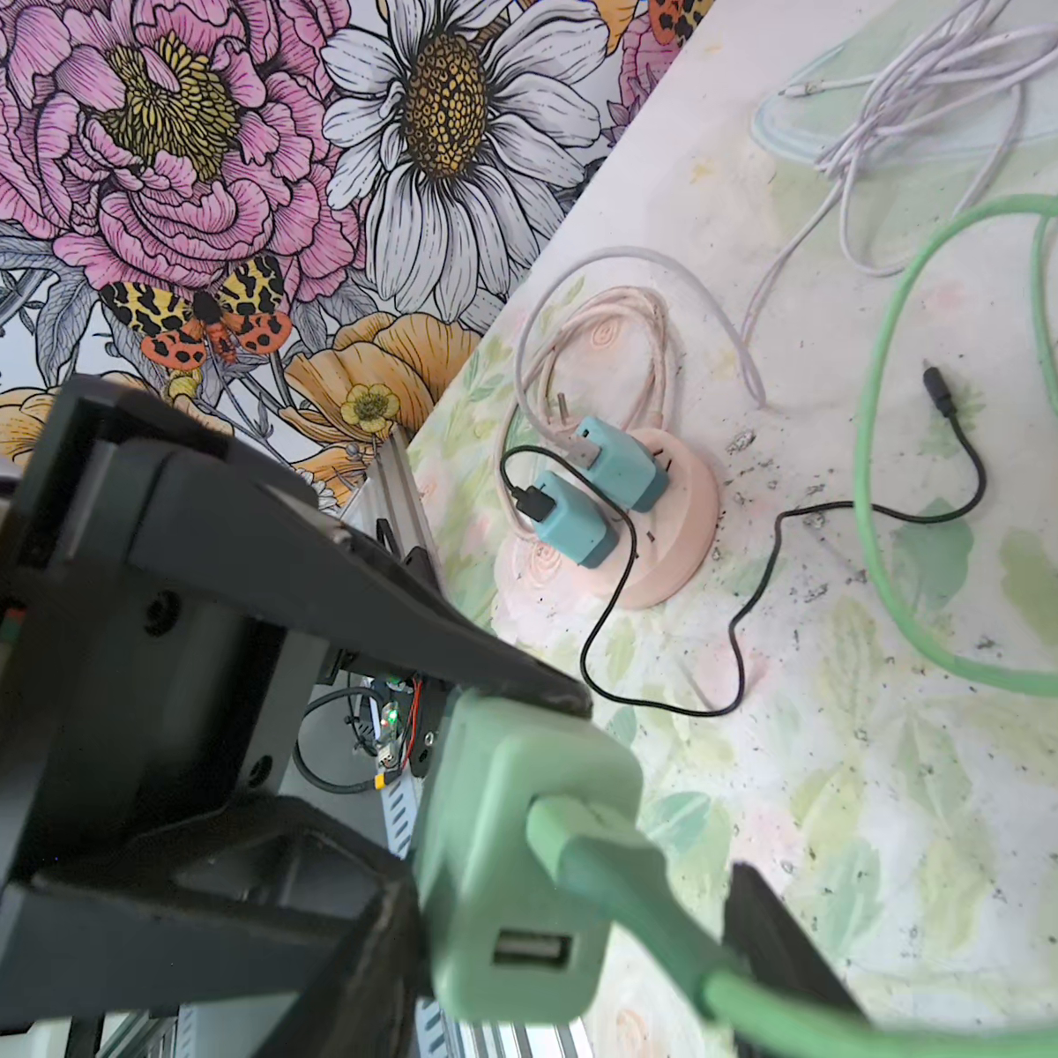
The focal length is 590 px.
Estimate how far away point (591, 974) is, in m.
0.091
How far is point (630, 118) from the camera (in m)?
0.613
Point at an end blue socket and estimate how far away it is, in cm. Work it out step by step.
Location: (625, 472)
Opposite edges: (577, 431), (658, 498)
Span in the image = sqrt((658 - 577)^2 + (498 - 431)^2) = 105 px
True span: about 5.7 cm
Distance from the camera = focal length * true span / span in the image = 590 * 5.7 / 105 = 32.0 cm
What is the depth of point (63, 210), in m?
0.504
